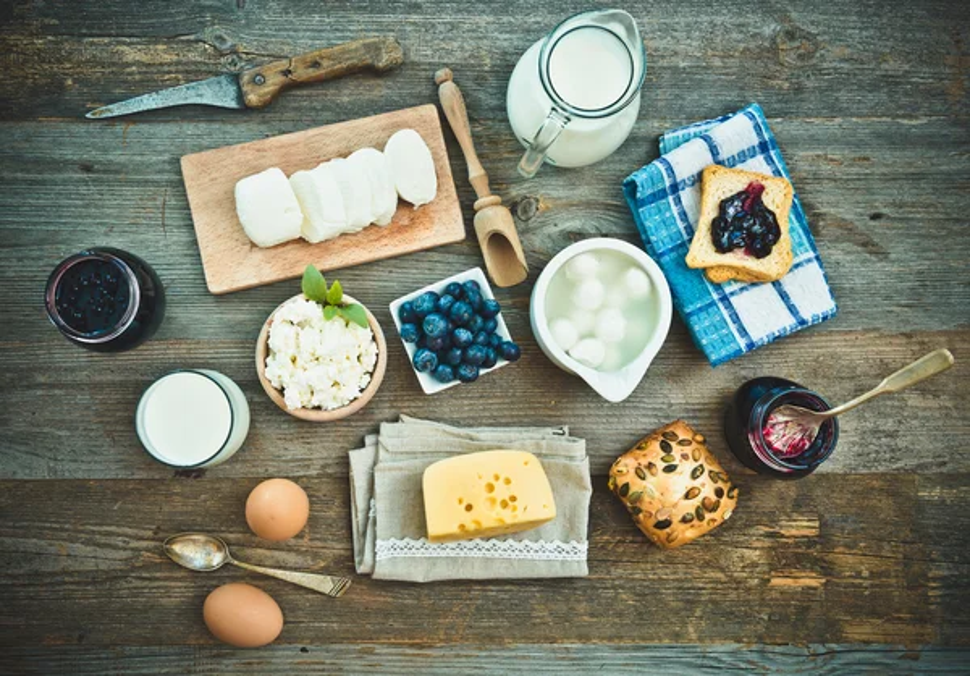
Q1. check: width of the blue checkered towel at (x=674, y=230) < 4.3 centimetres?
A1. No.

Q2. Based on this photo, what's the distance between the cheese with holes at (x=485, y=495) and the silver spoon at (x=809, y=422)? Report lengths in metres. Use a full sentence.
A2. The Euclidean distance from the cheese with holes at (x=485, y=495) to the silver spoon at (x=809, y=422) measures 0.221 metres.

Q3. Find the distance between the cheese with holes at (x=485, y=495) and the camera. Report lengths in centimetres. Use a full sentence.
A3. The cheese with holes at (x=485, y=495) lies at roughly 63.2 centimetres from the camera.

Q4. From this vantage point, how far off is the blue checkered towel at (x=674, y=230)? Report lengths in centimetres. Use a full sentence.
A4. The estimated depth of the blue checkered towel at (x=674, y=230) from the camera is 67.6 centimetres.

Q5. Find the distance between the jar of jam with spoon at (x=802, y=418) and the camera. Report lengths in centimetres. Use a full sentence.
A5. In camera coordinates, the jar of jam with spoon at (x=802, y=418) has a depth of 65.6 centimetres.

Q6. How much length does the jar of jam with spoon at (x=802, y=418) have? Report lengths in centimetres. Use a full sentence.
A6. End to end, the jar of jam with spoon at (x=802, y=418) spans about 15.8 centimetres.

